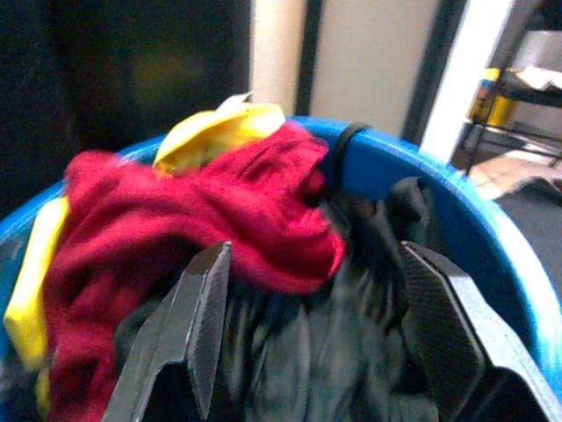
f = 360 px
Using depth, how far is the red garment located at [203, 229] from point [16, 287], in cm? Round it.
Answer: 9
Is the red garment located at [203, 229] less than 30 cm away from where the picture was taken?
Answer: yes
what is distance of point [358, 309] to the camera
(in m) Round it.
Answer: 0.21
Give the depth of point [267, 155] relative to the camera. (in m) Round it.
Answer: 0.22
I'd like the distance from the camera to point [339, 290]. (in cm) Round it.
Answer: 21
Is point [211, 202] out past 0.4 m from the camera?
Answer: no
